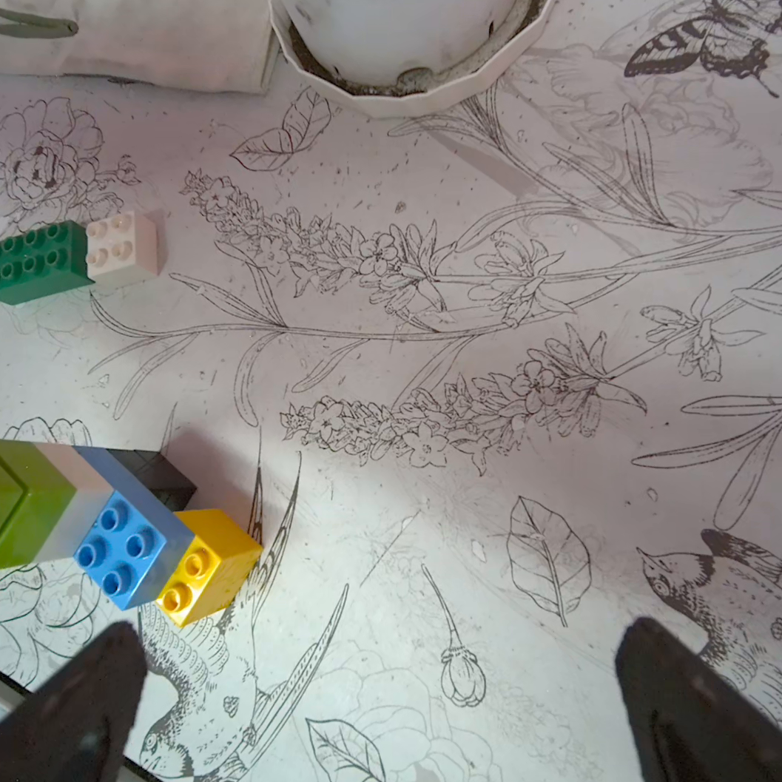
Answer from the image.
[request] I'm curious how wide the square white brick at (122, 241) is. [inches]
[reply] 1.5 inches
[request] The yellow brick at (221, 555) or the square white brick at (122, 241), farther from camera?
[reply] the square white brick
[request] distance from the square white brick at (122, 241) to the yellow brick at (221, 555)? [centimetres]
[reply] 17.2 centimetres
